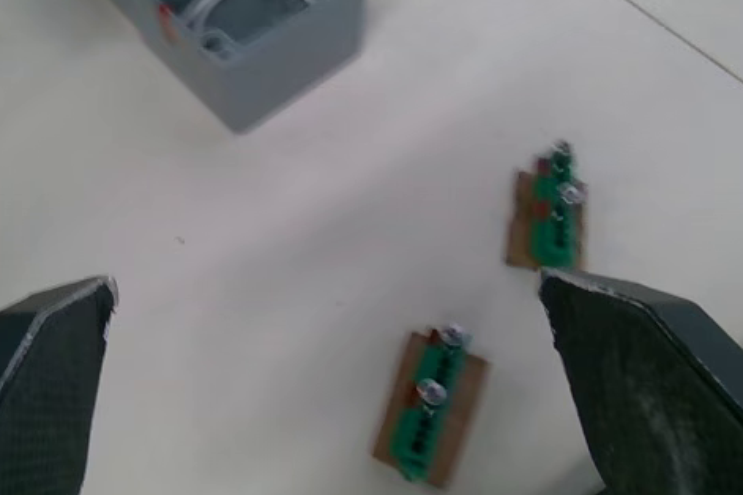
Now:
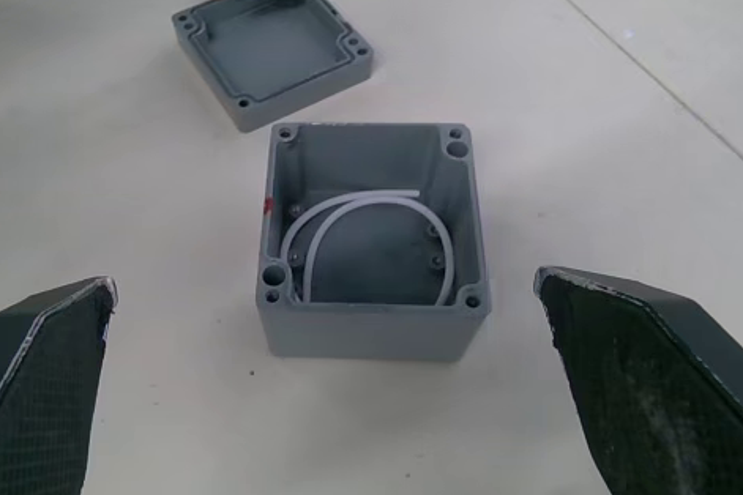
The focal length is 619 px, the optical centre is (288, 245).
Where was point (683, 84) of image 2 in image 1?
out of view
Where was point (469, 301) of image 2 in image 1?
moved
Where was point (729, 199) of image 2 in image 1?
[599, 22]
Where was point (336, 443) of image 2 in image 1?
[270, 286]
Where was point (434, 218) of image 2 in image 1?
moved
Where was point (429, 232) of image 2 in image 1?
moved
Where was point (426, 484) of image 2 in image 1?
[354, 305]
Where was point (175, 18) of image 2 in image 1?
out of view
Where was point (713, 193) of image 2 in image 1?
[585, 19]
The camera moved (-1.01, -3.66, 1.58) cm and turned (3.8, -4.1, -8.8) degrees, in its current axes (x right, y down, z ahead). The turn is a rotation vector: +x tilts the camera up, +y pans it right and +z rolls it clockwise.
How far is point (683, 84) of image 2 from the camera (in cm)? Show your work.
In image 1: out of view, so can't triangulate
Depth ≈ 26.5 cm
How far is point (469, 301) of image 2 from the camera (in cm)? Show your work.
In image 1: it moved, so can't triangulate
Depth ≈ 18.0 cm
